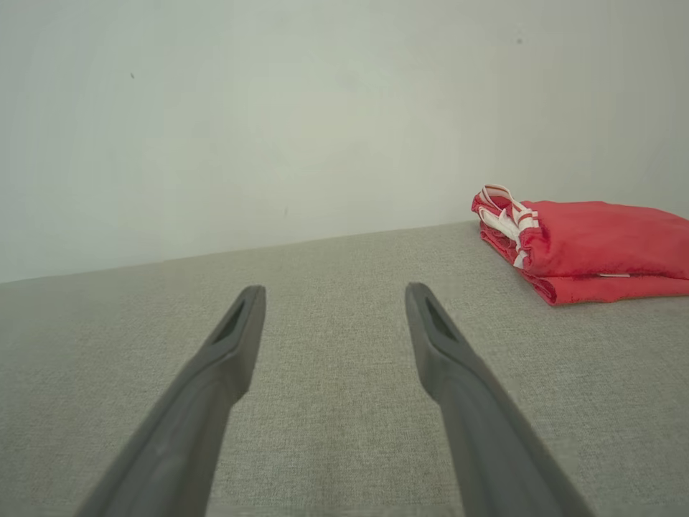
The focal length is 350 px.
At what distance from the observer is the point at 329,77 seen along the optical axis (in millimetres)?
538

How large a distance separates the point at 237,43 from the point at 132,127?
218 mm

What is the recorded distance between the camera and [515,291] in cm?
29.1

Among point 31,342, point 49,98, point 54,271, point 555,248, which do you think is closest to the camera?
point 555,248

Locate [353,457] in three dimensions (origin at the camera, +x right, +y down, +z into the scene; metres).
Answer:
(0.005, 0.109, 0.183)

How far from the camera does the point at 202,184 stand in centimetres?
61.1

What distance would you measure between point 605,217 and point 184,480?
39.8 centimetres

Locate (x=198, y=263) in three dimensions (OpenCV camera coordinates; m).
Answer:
(-0.185, 0.007, 0.443)

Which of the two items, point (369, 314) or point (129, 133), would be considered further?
point (129, 133)

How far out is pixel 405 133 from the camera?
0.563 m

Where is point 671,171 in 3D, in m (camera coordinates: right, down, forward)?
(0.532, -0.143, 0.560)

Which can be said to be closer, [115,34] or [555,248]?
[555,248]

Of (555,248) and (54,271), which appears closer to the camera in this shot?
(555,248)

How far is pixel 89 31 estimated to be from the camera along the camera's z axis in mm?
527

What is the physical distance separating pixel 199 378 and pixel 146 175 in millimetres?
640

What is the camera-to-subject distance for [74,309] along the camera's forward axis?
372mm

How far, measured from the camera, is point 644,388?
0.194 m

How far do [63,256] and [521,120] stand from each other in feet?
2.808

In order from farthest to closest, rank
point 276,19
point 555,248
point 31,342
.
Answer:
point 276,19, point 31,342, point 555,248

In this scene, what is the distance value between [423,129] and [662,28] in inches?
13.90

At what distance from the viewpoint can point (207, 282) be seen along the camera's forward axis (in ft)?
1.256

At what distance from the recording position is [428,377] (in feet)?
0.279

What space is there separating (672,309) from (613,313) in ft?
0.145
